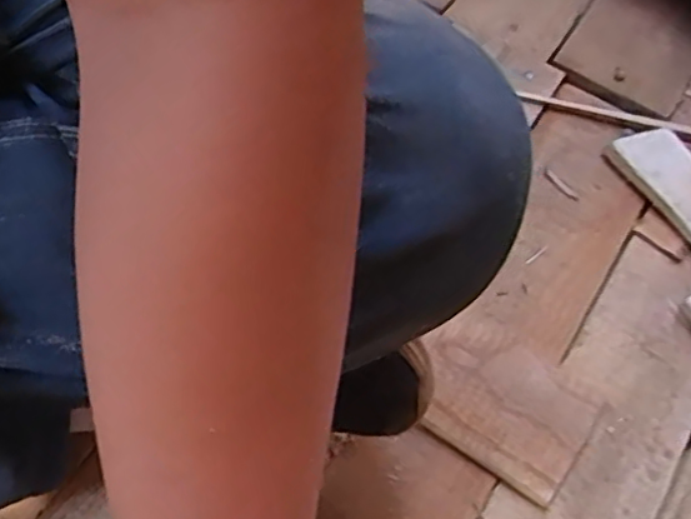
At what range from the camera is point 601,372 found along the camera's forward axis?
1.481 ft

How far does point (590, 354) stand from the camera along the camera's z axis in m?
0.456

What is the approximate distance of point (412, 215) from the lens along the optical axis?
0.213 metres

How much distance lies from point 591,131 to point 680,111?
72mm

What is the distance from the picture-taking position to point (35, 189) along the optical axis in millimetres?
219

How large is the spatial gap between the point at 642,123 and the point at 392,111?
388mm

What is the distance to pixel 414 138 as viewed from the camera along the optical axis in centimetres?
21.1

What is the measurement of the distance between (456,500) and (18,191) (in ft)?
0.917

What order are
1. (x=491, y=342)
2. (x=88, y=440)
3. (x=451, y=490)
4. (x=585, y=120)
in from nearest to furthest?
(x=88, y=440), (x=451, y=490), (x=491, y=342), (x=585, y=120)

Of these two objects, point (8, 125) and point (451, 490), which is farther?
point (451, 490)

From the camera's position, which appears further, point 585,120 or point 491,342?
point 585,120

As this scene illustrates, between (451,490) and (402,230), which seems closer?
(402,230)

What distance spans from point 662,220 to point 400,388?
0.247m

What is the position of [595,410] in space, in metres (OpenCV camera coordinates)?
(0.126, 0.079, 0.424)

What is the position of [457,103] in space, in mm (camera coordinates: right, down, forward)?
(30, -46, 218)

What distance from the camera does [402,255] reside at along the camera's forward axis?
8.51 inches

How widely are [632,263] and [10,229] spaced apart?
0.397 metres

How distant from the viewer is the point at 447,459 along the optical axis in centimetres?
40.6

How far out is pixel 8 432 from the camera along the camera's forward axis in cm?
29.7

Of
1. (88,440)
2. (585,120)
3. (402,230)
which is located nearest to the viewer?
(402,230)

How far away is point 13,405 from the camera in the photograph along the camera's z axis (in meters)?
0.284

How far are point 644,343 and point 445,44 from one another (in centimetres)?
29.4

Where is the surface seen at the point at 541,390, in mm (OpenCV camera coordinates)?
(100, 70, 424)
